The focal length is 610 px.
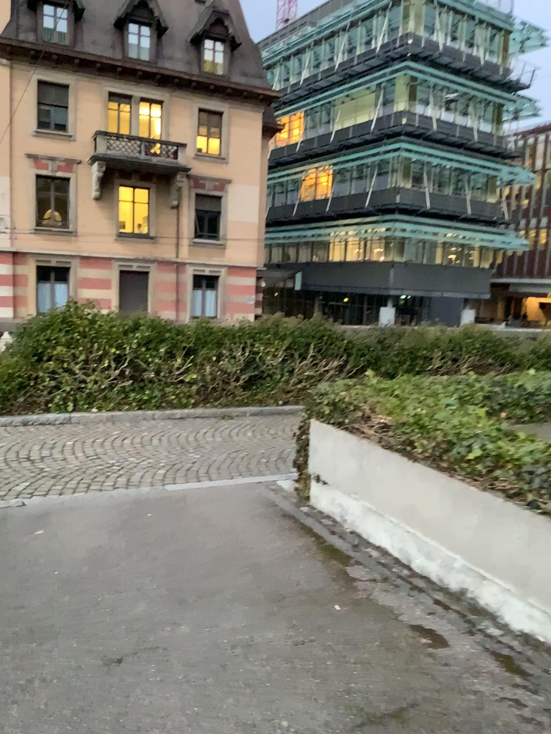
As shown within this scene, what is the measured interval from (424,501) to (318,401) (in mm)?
1282

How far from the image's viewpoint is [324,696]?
2.39 metres

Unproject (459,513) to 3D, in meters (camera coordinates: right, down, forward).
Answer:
(0.98, 0.82, 3.22)

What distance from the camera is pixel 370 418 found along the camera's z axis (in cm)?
406

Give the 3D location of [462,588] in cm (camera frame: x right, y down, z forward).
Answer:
(100, 122, 325)

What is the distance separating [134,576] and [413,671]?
1.58m

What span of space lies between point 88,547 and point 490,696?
2.40 metres

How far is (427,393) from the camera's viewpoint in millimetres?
4250

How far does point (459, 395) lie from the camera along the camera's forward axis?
4.22 m

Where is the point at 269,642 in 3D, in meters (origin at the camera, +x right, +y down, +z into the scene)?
(-0.02, 1.28, 2.76)

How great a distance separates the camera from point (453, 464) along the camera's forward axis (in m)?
3.36

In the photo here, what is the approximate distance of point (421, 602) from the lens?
3225mm

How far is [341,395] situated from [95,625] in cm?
227

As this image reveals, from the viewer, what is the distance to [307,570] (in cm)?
356

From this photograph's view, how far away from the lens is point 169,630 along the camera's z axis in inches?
111

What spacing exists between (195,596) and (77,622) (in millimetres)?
596

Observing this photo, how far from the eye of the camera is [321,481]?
451 centimetres
